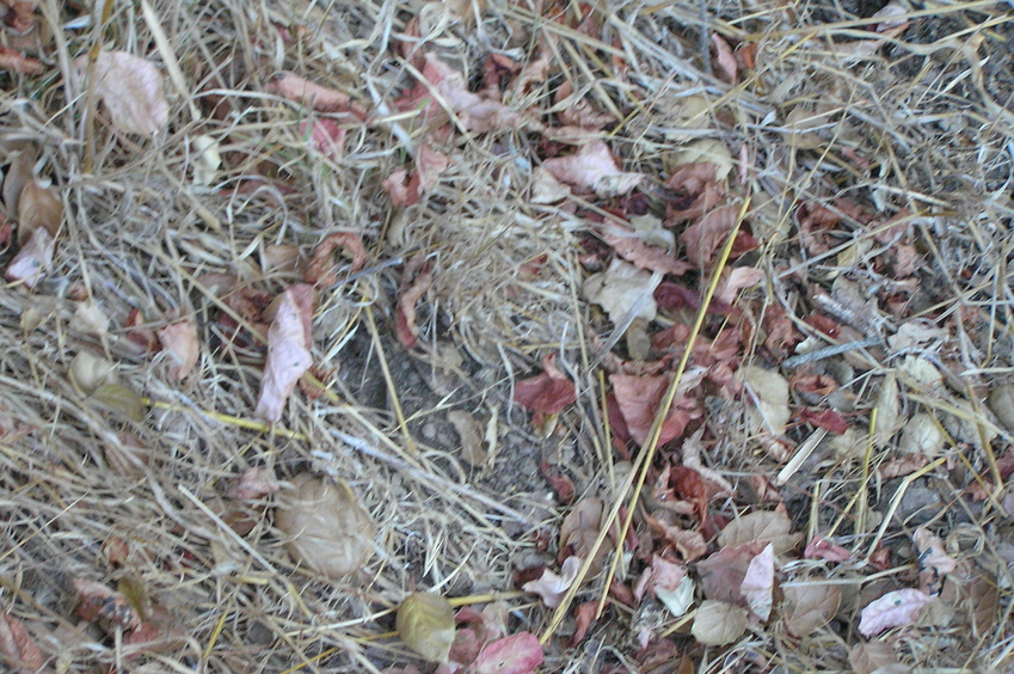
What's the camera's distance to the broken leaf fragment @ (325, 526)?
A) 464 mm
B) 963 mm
A
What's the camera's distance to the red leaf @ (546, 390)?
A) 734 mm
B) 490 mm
B
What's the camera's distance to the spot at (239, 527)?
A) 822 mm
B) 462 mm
B
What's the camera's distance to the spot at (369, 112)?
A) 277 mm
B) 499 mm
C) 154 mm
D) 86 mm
B
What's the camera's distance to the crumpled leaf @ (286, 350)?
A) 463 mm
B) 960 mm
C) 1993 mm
A
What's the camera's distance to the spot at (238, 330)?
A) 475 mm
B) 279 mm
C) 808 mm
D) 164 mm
A
